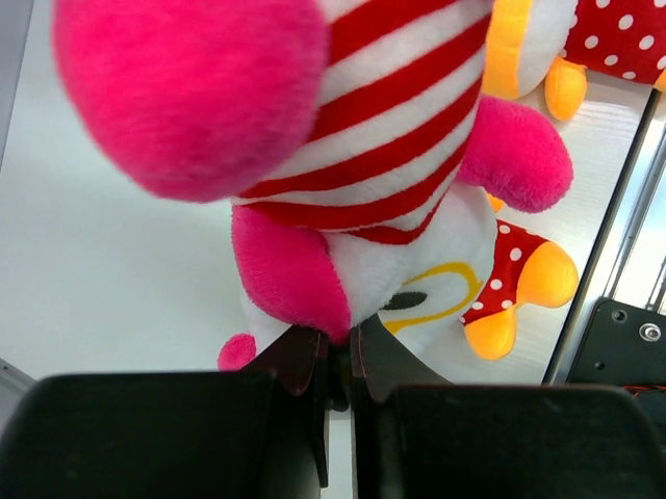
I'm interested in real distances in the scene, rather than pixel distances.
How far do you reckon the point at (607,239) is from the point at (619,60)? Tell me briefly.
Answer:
Best guess: 5.0 inches.
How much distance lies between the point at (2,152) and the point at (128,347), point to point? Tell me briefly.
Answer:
~13.3 inches
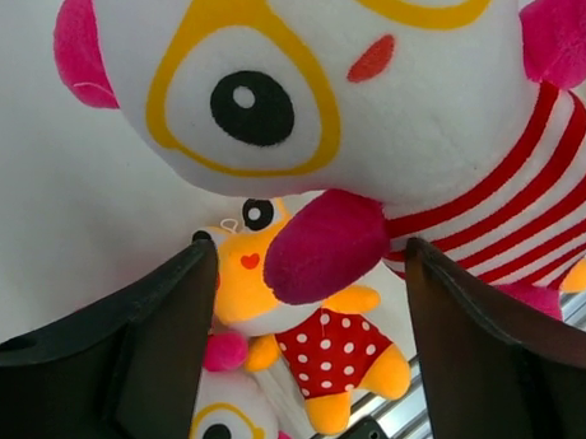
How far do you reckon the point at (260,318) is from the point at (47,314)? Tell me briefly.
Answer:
Best guess: 7.7 inches.
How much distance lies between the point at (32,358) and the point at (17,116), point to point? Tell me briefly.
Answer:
~17.9 inches
